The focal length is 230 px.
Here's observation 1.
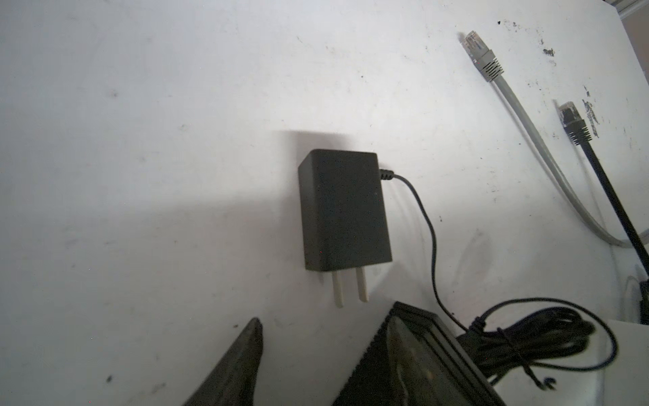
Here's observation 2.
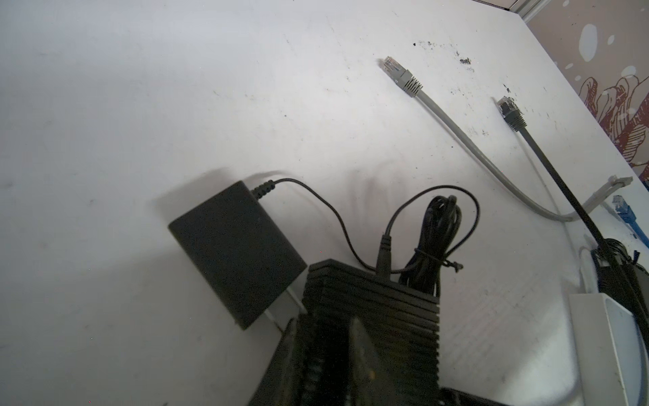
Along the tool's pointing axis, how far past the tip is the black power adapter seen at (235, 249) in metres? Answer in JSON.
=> {"answer_m": 0.009}
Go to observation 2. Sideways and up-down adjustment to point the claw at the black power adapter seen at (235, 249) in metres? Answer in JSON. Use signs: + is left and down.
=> {"left_m": 0.032, "down_m": -0.032}
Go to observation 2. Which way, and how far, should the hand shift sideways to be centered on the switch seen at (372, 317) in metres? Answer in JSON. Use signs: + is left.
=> {"left_m": -0.021}
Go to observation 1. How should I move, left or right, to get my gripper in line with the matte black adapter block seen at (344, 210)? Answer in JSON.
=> {"answer": "right"}
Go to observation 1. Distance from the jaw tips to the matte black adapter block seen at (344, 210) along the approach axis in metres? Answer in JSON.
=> {"answer_m": 0.023}
